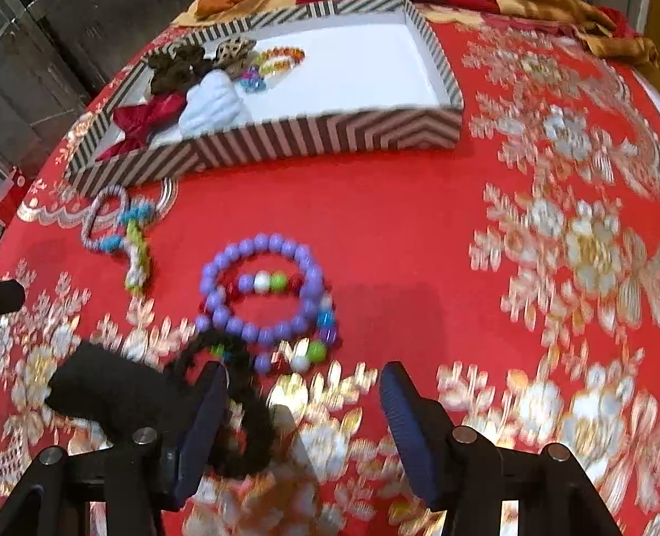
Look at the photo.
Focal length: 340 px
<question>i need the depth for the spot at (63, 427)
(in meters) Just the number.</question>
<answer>0.16</answer>
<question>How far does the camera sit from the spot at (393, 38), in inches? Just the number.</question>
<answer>11</answer>
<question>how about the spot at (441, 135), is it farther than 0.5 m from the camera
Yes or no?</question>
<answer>No</answer>
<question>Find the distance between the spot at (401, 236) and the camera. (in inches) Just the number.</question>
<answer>7</answer>
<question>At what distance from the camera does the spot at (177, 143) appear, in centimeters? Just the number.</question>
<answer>20</answer>
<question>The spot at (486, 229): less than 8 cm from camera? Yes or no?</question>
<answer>No</answer>
